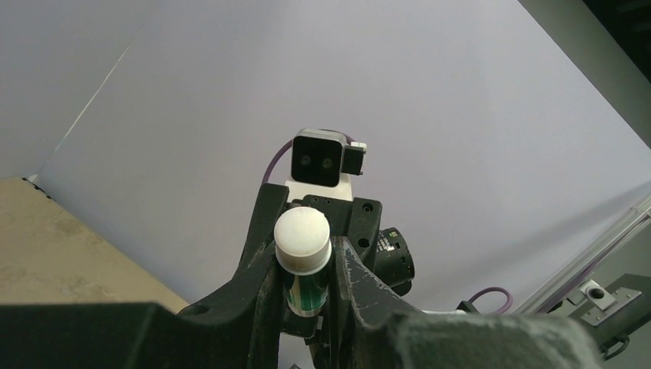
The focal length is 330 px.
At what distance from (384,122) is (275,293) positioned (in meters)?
0.61

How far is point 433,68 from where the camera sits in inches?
25.72

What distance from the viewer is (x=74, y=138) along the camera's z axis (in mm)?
708

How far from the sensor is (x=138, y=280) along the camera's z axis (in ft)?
2.26

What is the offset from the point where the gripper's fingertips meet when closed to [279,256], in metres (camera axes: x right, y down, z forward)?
(-0.009, -0.001, -0.039)

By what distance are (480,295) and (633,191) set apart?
39.1cm

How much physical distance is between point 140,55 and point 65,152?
0.28 metres

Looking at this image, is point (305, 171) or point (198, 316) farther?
point (305, 171)

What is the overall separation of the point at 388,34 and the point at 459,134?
248mm

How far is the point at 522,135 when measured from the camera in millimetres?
677

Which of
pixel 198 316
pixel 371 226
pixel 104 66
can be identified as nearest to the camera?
pixel 198 316

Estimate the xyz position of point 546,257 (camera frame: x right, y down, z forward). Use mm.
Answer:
(488, 157, 739)

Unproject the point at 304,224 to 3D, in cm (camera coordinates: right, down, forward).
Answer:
(-0.8, 1.2, 10.7)

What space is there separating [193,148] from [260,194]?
0.52 m

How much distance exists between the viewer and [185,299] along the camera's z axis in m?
0.76

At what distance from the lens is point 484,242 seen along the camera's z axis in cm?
73.1

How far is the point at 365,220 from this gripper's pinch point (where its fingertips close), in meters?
0.10

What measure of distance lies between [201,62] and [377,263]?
57.6 centimetres

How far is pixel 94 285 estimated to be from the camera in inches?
23.82

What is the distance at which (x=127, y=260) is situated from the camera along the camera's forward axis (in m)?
0.71

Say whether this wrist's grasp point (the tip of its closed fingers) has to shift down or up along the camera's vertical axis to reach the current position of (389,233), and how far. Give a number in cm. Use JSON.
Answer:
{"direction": "down", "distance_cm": 2.2}

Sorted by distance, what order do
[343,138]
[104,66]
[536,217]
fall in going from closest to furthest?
[343,138], [104,66], [536,217]

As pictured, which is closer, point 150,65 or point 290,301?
point 290,301

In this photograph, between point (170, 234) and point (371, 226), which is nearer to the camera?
point (371, 226)

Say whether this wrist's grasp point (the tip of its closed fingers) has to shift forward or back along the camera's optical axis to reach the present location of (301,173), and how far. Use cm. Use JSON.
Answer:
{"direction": "forward", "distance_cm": 13.2}

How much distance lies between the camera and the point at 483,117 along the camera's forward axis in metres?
0.67

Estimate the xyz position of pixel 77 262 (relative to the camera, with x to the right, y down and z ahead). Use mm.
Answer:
(-479, 142, 618)
